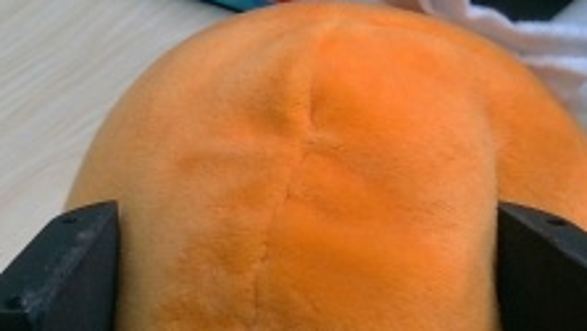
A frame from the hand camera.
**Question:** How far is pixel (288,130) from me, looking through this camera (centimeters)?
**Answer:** about 8.7cm

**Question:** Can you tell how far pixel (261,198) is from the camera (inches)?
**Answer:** about 3.3in

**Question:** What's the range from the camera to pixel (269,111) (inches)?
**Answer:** about 3.5in

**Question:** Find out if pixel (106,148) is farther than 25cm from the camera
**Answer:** no

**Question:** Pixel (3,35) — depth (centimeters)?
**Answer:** about 27.2cm

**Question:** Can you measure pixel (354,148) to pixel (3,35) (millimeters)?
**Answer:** about 247mm

